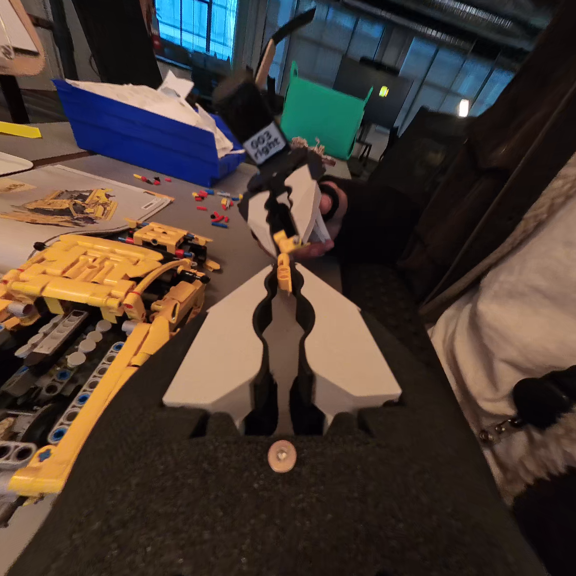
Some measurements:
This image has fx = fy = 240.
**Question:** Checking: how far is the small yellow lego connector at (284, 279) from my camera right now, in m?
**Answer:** 0.127 m

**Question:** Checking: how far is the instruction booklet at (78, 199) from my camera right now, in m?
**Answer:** 0.329 m

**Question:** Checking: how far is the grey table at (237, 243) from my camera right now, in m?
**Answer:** 0.357 m

